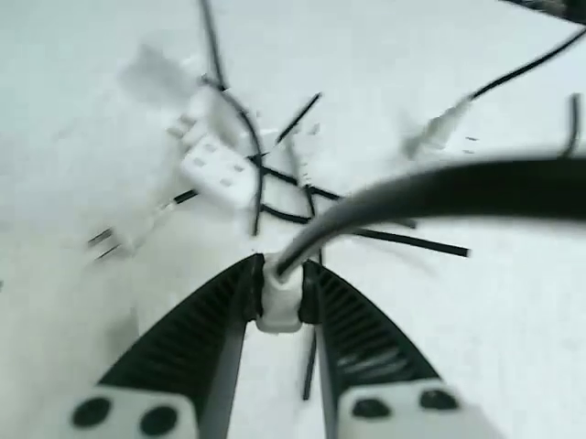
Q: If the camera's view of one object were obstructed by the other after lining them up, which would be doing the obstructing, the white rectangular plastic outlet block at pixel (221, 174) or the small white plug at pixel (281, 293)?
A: The small white plug
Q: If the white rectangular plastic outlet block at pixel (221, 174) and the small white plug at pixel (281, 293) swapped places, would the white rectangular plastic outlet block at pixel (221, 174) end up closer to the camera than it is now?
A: Yes
